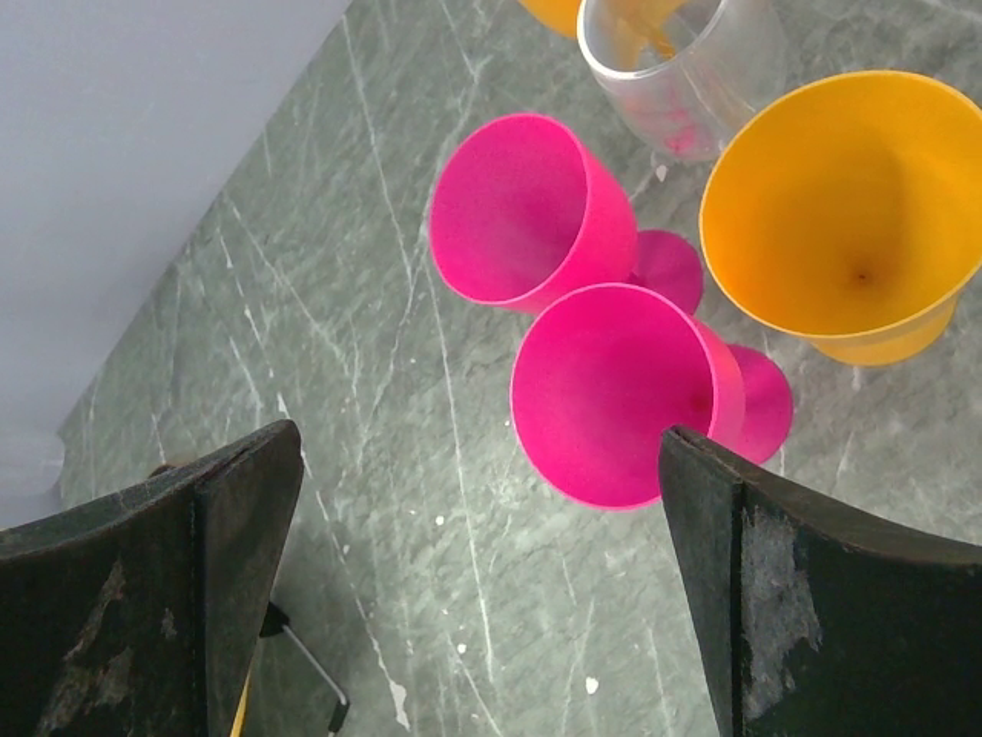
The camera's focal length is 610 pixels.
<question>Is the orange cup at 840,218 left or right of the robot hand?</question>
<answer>From the hand's current position, the orange cup at 840,218 is to the right.</answer>
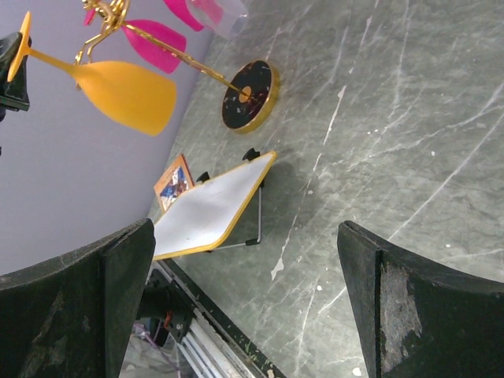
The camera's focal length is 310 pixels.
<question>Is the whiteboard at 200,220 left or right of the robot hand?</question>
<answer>From the hand's current position, the whiteboard at 200,220 is to the left.</answer>
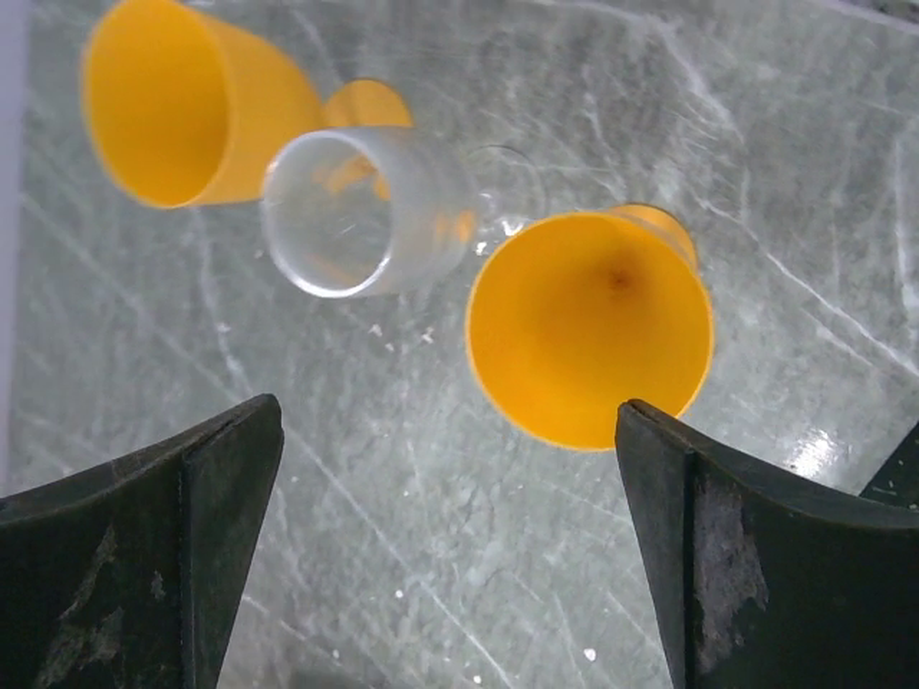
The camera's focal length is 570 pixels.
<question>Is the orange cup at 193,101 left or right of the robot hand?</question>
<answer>From the hand's current position, the orange cup at 193,101 is to the left.</answer>
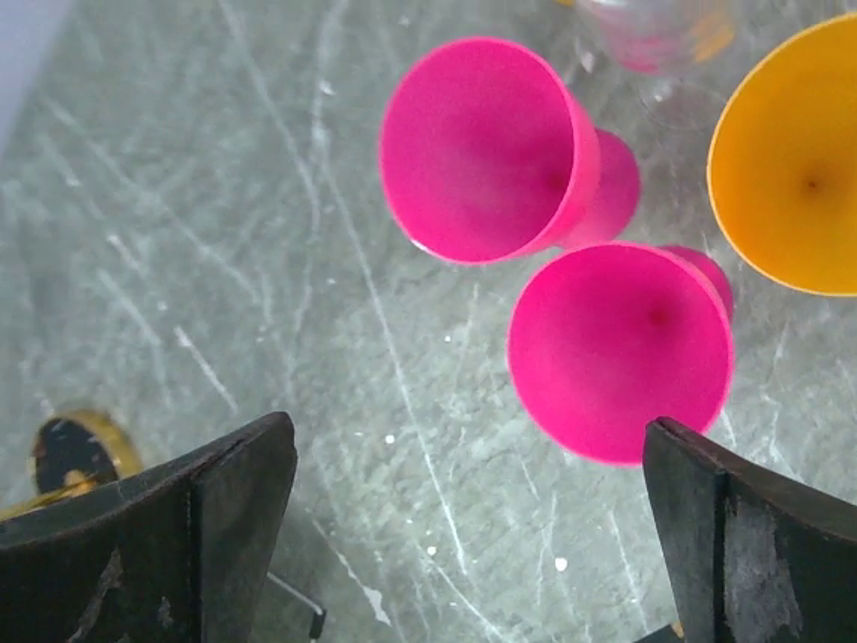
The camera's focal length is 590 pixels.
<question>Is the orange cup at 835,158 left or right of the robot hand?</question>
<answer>From the hand's current position, the orange cup at 835,158 is to the right.</answer>
